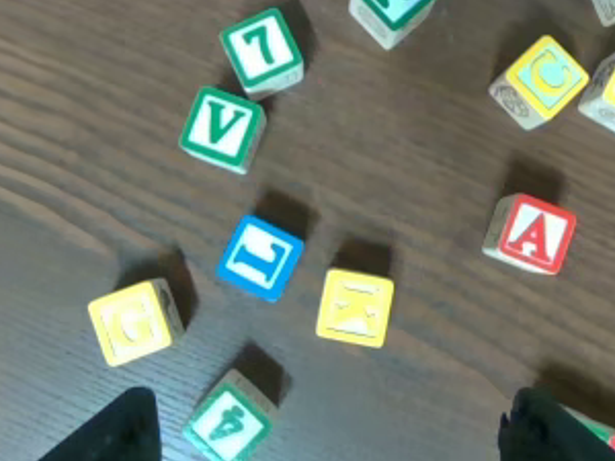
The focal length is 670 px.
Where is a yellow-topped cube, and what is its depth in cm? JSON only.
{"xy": [542, 80], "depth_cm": 30.5}
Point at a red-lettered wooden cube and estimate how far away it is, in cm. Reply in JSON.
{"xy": [529, 234], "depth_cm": 30.0}
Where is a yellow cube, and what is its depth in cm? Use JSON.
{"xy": [355, 294], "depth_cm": 29.6}
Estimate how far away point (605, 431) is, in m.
0.301
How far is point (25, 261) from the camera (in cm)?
32.4
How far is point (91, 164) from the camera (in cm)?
32.9
